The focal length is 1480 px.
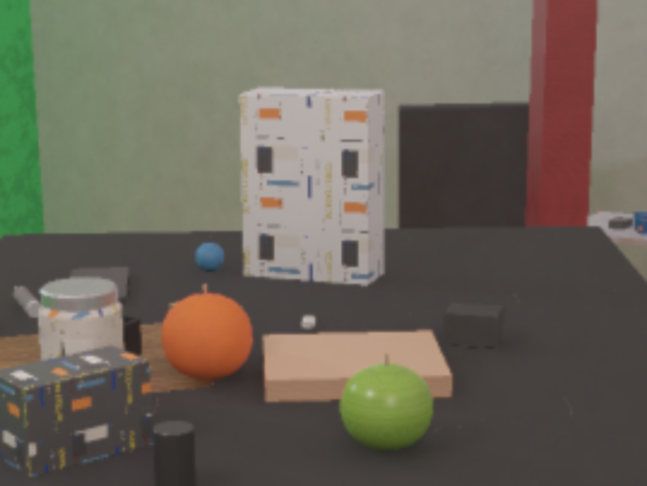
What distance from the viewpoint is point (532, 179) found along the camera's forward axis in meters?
2.915

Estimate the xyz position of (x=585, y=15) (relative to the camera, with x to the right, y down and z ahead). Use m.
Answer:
(0.469, -0.406, 2.740)

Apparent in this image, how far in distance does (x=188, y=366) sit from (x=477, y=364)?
27.6 centimetres

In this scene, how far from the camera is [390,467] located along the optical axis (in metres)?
1.146

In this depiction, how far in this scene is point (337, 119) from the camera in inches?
65.67

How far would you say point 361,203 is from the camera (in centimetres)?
167.9

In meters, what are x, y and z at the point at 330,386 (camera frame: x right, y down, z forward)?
(0.006, 0.126, 1.300)

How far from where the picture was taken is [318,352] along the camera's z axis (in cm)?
137.3

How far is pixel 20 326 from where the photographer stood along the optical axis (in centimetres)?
154.8

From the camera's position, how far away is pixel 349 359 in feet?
4.429

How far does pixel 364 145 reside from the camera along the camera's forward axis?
5.459ft

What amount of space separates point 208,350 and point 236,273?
445mm

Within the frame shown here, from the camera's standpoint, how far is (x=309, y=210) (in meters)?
1.703

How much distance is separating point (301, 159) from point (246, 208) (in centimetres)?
9.2

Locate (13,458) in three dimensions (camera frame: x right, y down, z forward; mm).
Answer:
(-245, 170, 1147)

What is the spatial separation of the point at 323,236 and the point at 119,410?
57.7 cm

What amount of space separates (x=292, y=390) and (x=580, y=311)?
0.415 metres
